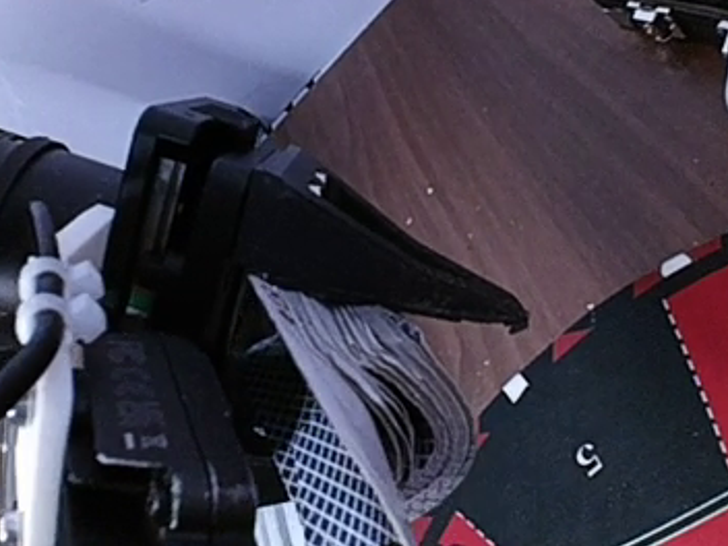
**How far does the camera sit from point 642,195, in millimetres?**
310 millimetres

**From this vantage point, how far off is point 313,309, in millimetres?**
152 millimetres

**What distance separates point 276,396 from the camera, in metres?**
0.161 metres

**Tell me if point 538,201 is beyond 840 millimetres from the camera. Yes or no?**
no

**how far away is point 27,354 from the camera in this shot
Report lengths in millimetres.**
91 millimetres

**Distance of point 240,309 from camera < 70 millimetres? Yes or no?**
no

